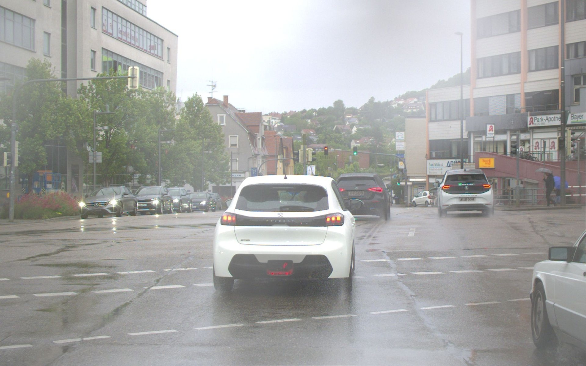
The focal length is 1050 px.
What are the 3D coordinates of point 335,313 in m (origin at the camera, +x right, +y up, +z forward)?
(0.49, -1.46, 11.42)

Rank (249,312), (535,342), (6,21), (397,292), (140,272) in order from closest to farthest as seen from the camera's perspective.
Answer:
1. (535,342)
2. (249,312)
3. (397,292)
4. (140,272)
5. (6,21)

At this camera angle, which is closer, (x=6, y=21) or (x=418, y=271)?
(x=418, y=271)

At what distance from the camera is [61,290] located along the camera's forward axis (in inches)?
525

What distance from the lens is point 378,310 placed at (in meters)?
11.4

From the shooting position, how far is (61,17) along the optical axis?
75880mm

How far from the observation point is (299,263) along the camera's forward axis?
1165 cm

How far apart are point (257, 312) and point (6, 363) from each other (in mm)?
3886

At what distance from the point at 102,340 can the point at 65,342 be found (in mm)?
330

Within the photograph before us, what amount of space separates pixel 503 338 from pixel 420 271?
592cm

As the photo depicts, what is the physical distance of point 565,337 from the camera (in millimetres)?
8297

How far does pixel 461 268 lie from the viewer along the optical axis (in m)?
16.2

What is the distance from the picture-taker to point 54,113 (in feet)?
198

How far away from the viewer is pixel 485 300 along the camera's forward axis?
12.4 metres

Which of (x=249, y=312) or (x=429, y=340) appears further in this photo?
(x=249, y=312)

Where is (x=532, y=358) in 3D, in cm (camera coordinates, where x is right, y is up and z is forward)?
(198, -146, 858)

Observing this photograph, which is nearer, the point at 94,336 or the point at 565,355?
the point at 565,355

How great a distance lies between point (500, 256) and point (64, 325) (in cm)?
1021

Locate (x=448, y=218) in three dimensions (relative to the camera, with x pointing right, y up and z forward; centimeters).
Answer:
(468, -117, 3099)

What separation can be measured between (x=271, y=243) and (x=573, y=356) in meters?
4.36

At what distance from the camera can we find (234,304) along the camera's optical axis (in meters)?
11.6

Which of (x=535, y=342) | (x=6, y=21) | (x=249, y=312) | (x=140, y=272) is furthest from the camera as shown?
(x=6, y=21)

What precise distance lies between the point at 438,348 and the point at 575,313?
1.57 metres
